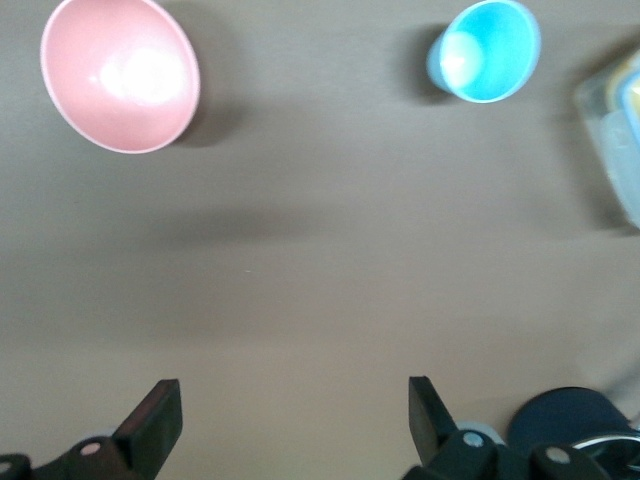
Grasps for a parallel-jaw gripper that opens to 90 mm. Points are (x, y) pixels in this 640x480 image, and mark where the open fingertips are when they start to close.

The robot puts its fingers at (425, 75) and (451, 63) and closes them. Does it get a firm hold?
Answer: Yes

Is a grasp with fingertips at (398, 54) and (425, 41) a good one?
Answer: No

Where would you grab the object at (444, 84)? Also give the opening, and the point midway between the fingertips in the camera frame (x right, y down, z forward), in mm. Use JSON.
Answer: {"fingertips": [[422, 73], [454, 63]], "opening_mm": 31, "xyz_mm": [106, -159, 353]}

